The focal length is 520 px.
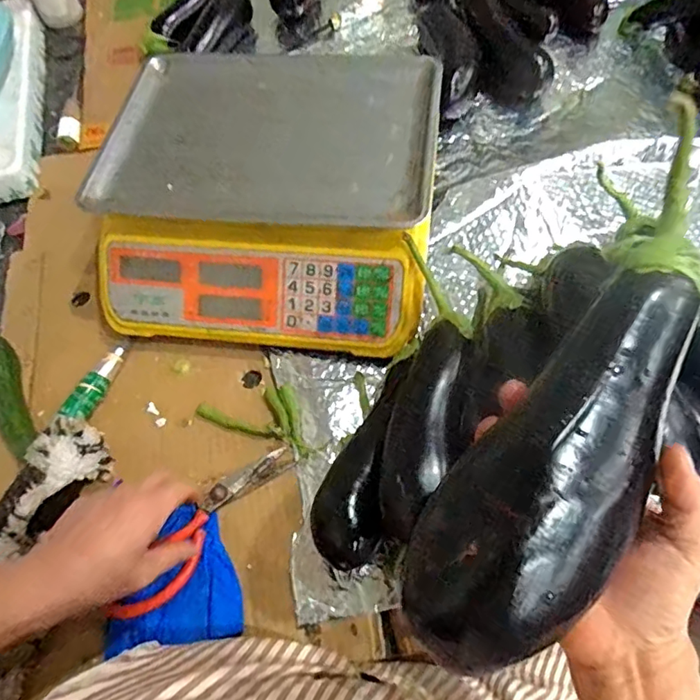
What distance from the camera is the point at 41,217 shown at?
0.69 meters

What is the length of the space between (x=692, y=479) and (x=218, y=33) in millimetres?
856

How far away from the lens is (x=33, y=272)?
24.38 inches

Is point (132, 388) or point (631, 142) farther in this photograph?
point (631, 142)

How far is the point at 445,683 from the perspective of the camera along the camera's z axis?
397 millimetres

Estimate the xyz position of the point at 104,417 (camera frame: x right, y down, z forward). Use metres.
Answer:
(-0.246, 0.068, 0.524)

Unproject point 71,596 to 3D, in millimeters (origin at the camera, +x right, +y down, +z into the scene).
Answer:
(-179, 158, 336)

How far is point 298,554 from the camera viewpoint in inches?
17.38

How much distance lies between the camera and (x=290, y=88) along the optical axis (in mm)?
580

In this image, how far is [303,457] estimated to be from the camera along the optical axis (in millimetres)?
484

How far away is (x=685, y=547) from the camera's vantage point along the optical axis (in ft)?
0.77

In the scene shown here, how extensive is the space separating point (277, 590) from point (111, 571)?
0.455 feet

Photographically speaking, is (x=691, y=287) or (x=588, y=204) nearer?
(x=691, y=287)

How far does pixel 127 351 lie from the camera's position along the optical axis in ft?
1.81

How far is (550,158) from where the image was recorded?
0.62 metres

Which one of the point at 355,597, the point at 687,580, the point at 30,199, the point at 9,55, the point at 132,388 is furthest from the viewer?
the point at 9,55

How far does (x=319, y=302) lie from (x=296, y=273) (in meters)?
0.04

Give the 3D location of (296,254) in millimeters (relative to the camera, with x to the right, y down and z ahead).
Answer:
(-51, -92, 504)

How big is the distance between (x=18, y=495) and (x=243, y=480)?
18.0cm

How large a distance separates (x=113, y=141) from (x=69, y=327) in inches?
8.63

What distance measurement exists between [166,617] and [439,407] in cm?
27.2

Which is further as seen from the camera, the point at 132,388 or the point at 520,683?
the point at 132,388

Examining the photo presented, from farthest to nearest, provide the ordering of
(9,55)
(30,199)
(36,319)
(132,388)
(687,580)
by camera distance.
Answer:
(9,55), (30,199), (36,319), (132,388), (687,580)
